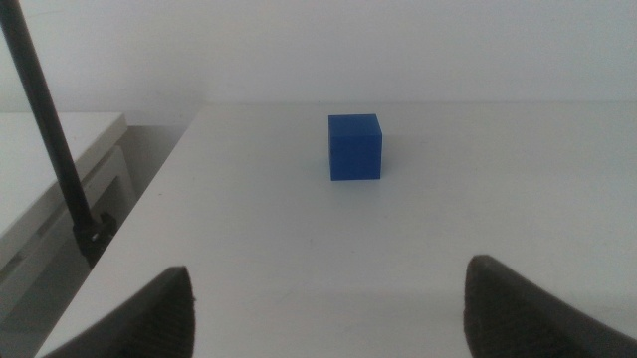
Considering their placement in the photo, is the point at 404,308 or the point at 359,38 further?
the point at 359,38

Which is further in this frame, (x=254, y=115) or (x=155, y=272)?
(x=254, y=115)

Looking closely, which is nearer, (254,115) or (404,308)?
(404,308)

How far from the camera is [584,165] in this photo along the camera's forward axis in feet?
1.53

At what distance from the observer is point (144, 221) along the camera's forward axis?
41.2 centimetres

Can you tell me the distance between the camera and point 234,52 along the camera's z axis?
60.7 centimetres

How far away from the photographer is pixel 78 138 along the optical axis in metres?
0.56

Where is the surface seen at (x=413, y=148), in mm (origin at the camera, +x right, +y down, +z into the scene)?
(103, -37, 514)

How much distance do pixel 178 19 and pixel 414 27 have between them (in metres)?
0.31

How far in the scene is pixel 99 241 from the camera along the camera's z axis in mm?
479

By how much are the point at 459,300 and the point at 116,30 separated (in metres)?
0.55

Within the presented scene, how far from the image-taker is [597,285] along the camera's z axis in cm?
32.2

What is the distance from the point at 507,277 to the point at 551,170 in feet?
1.35

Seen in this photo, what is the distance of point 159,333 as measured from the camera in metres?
0.10

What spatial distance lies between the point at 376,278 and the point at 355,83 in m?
0.35

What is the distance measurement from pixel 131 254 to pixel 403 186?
25.4cm

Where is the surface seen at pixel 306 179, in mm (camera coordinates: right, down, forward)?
(-18, -2, 465)

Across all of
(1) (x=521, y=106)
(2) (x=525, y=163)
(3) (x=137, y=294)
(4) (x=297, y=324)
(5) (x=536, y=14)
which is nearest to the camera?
(3) (x=137, y=294)

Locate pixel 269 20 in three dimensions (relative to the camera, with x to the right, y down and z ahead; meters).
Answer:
(-0.070, -0.208, 0.583)

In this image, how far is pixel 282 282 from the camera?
1.107ft

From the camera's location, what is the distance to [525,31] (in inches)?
22.22

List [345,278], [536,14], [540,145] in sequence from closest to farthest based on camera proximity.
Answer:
[345,278] → [540,145] → [536,14]

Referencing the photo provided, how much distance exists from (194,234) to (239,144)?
0.17 meters
